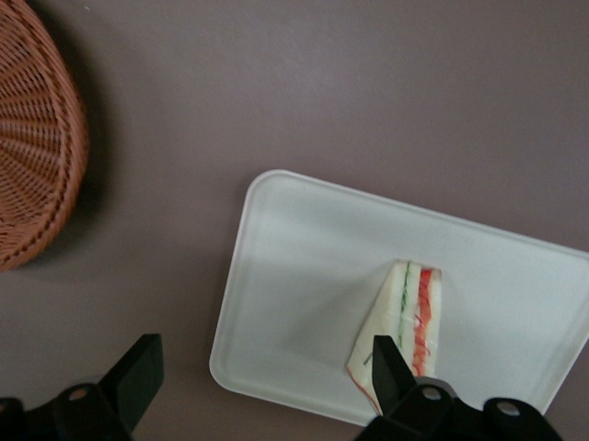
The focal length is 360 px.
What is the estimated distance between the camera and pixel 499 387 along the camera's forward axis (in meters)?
0.401

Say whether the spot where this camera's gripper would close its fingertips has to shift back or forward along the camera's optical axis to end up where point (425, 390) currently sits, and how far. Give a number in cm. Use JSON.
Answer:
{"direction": "back", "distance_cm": 5.9}

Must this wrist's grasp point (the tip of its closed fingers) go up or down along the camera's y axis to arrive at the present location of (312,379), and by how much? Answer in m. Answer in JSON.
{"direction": "down", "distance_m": 0.128}

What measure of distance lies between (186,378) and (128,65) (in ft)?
1.152

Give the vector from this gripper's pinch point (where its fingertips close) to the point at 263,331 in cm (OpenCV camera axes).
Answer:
(-2.5, 6.7, 23.9)

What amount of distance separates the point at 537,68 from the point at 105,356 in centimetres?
54.7

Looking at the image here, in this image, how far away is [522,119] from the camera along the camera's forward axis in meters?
0.326

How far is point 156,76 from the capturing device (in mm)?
337

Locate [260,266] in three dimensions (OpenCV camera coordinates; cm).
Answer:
(-3.8, 4.4, 38.1)

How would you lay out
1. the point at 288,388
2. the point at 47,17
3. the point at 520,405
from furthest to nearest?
the point at 288,388 > the point at 47,17 > the point at 520,405

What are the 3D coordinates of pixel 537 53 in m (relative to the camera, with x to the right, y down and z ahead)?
(0.211, -0.150, 0.311)

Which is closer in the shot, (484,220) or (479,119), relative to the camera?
(479,119)

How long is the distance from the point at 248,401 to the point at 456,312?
0.867 feet

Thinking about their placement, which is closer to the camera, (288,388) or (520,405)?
(520,405)

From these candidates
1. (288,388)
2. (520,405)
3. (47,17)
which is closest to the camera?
(520,405)

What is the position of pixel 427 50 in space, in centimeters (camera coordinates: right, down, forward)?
(11.6, -15.6, 31.6)

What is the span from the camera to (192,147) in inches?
13.90

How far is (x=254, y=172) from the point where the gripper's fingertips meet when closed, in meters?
0.222

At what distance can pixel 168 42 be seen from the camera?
1.078ft

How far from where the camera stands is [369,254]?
369 mm

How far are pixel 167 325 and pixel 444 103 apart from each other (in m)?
0.374

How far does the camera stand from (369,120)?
1.100 feet

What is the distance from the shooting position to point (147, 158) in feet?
1.176

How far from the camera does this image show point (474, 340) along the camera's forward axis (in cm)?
38.7

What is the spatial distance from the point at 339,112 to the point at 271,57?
0.080 meters

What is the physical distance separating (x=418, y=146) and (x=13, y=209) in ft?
1.359

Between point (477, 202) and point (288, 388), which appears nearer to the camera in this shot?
point (477, 202)
